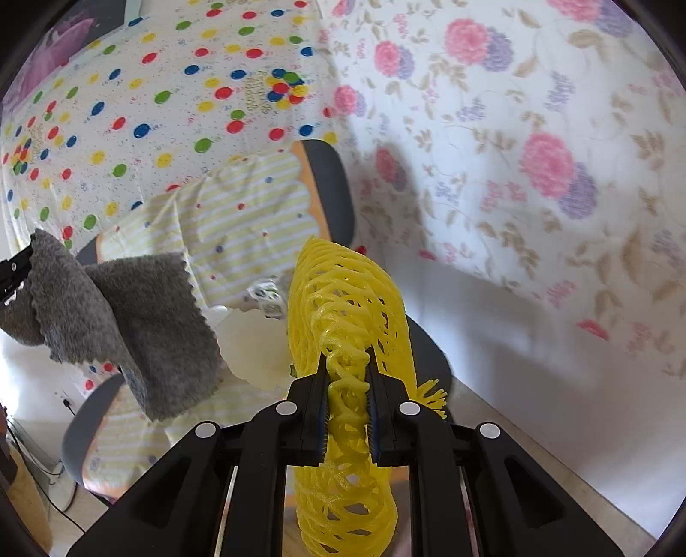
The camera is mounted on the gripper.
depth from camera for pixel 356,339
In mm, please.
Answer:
About 103 millimeters.
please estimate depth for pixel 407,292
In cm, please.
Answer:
Somewhere near 92.6 centimeters.
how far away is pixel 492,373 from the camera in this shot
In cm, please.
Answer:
Approximately 63.7 centimeters.
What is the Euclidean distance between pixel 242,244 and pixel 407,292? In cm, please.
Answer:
Around 60.9 centimeters, point to point.
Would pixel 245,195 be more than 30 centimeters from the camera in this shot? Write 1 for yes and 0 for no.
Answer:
1
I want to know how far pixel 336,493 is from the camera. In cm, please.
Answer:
Roughly 8.7 centimeters.
